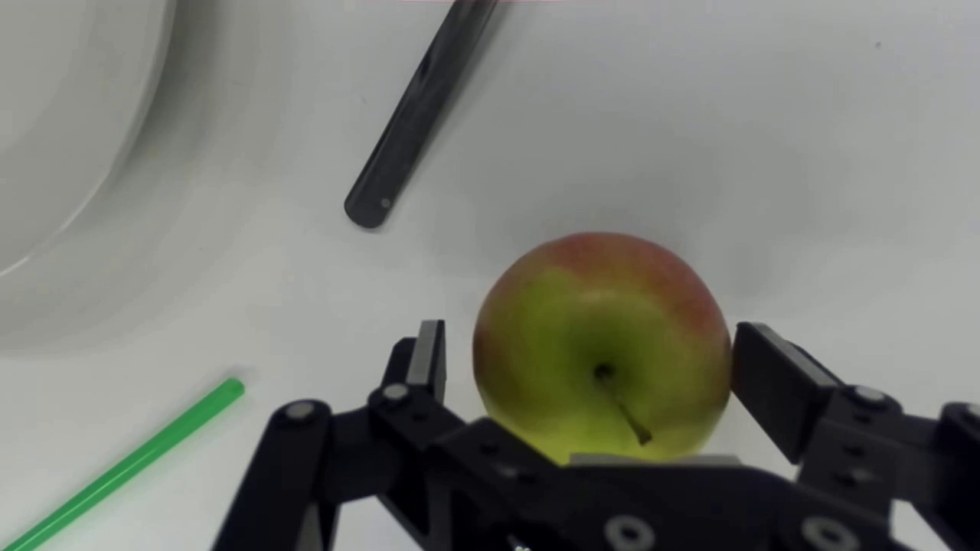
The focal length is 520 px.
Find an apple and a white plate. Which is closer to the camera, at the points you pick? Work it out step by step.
Apple: at (603, 343), depth: about 12.8 cm
White plate: at (83, 47), depth: about 18.3 cm
Depths: 12.8 < 18.3
Closer: apple
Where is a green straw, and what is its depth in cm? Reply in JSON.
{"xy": [219, 399], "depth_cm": 20.0}
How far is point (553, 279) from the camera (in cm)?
13.3
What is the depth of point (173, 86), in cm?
19.1
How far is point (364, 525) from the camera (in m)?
0.205
